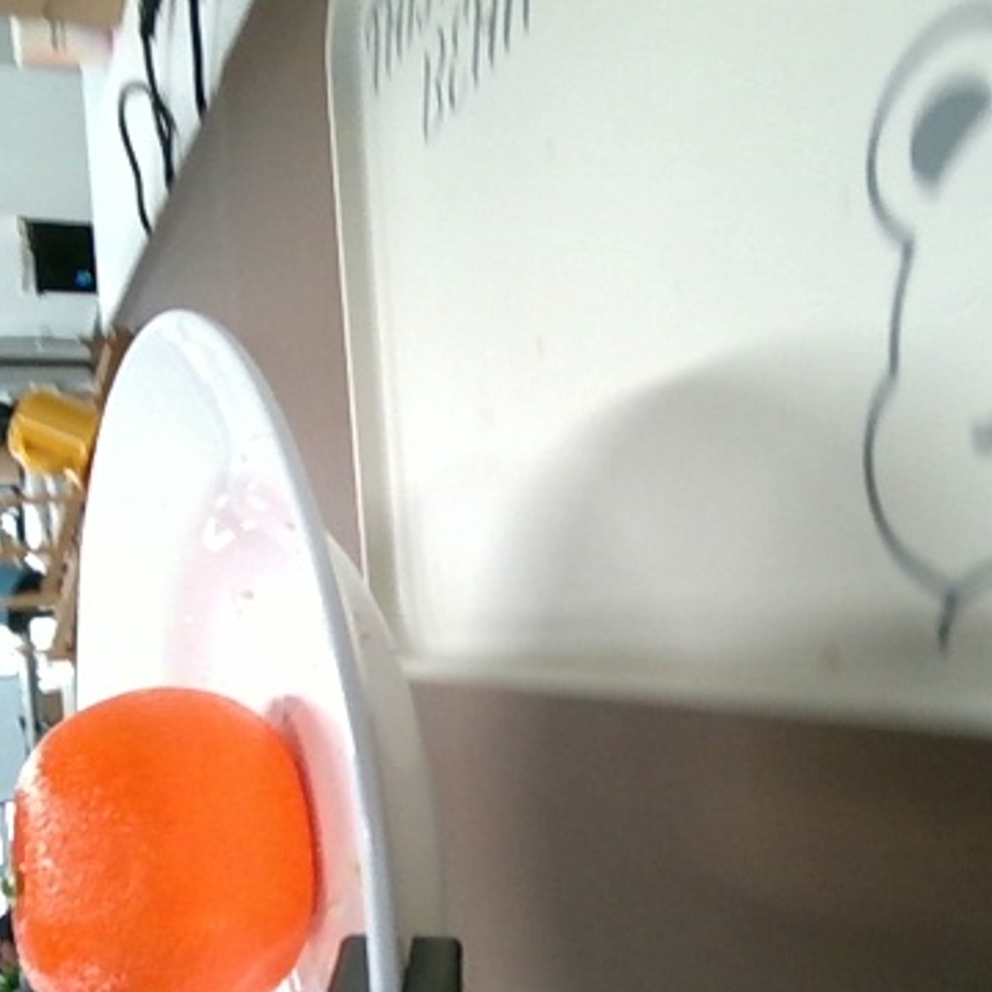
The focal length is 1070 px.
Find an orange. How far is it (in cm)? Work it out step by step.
Location: (161, 825)
Endpoints: (15, 865), (315, 865)
Apparent size = 315 - 15 = 300 px
Physical size ≈ 5.8 cm
Distance from the camera = focal length × physical size / apparent size = 1070 × 5.8 / 300 = 20.7 cm
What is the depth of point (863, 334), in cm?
19.2
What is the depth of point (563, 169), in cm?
28.3
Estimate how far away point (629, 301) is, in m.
0.259
